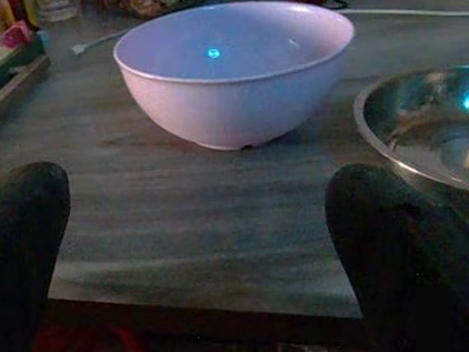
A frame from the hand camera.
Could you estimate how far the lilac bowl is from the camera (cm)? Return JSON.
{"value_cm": 31.0}
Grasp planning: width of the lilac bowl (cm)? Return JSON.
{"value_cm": 11.2}
